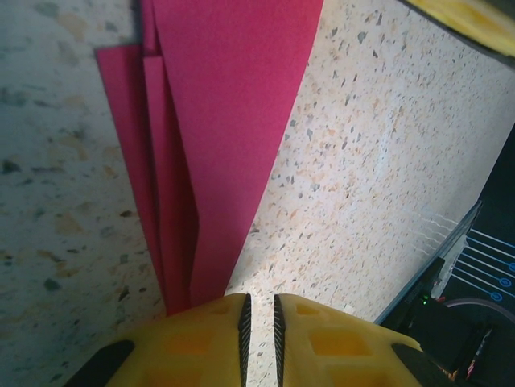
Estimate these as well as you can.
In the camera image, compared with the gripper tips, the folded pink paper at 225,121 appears higher.
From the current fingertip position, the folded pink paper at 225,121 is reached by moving 0.01 meters left, 0.06 meters up and 0.00 meters back.
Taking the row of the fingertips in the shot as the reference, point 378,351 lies below it.
